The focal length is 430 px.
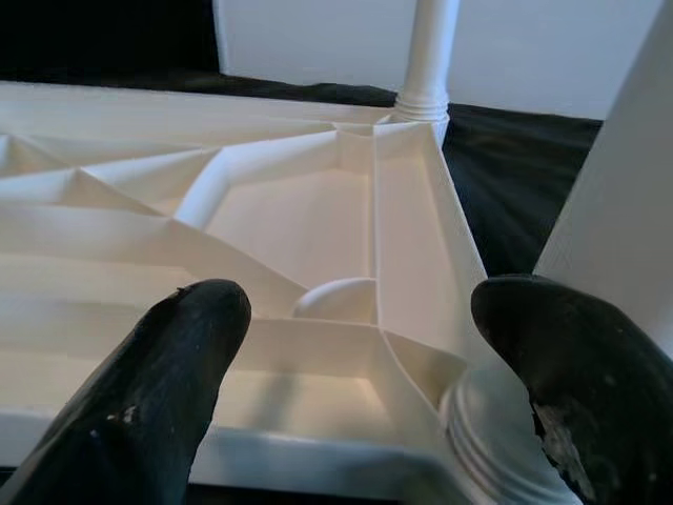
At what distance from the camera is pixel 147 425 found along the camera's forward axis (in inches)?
2.34

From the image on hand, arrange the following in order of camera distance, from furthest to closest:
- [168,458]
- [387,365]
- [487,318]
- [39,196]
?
1. [39,196]
2. [387,365]
3. [487,318]
4. [168,458]

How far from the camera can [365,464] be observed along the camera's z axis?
120 mm

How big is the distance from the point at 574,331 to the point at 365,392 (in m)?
0.094

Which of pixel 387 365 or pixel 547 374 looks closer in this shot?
pixel 547 374

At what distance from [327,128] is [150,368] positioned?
10.90 inches

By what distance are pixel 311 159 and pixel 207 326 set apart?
0.246 m

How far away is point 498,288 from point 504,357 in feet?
0.049

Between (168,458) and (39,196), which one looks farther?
(39,196)

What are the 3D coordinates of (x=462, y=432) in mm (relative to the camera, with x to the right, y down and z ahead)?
(34, 50, 114)

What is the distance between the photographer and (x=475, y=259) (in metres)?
0.185

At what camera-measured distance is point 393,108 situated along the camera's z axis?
0.382 metres

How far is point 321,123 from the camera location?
0.325m

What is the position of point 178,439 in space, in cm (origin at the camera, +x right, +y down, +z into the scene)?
(-2.5, 3.1, 6.7)

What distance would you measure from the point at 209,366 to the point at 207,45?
0.602m

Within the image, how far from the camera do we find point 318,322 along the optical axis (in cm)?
14.7

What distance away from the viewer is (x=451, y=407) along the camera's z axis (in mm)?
121

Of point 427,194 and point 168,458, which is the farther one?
point 427,194

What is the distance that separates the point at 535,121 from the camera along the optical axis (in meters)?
0.465

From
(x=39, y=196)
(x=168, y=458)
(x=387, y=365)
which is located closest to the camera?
(x=168, y=458)

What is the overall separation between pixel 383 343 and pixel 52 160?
266mm

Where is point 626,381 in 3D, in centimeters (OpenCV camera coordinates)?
(4.2, 2.0, 6.1)

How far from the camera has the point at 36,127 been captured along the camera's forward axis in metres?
0.312
